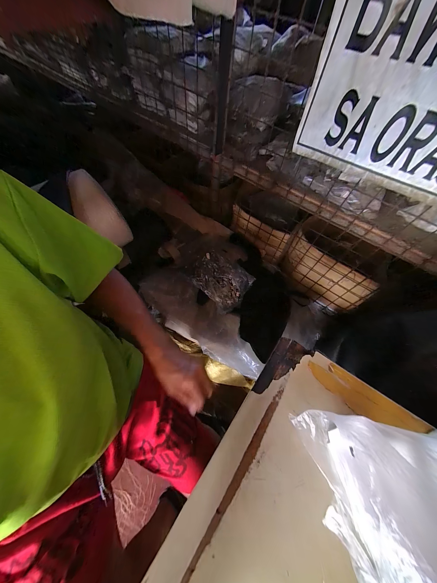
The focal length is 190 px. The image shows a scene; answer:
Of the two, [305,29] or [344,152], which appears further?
[305,29]

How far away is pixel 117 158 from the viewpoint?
111.0cm

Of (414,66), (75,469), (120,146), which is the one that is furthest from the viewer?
(120,146)

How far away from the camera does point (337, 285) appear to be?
0.785 metres

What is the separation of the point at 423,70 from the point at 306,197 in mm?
303

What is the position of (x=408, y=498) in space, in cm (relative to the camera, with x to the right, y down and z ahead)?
(18.3, 19.9, 18.2)

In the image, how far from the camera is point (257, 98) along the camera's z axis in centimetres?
54.6

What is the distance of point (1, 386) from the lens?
0.166m

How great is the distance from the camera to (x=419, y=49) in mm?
318

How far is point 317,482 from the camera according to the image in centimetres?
24.9

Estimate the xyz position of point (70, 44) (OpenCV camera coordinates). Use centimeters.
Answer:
(-60.7, -101.1, 77.3)

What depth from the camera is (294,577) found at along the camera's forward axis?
0.698 feet

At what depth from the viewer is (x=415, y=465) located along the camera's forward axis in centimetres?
19.4

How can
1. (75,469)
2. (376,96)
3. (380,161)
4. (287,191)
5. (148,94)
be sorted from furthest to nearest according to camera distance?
1. (148,94)
2. (287,191)
3. (380,161)
4. (376,96)
5. (75,469)

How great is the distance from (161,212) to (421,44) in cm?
84.6

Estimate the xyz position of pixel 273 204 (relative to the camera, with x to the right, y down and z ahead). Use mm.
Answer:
(269, -427, 925)

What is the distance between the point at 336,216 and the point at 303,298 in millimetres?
408

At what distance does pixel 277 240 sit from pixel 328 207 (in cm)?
24.0

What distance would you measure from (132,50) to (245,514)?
1.348 metres

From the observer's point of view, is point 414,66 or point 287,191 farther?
point 287,191

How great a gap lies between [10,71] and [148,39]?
4.234 ft

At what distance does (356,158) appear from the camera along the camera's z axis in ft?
1.503

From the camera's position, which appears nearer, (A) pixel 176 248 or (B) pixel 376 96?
(B) pixel 376 96
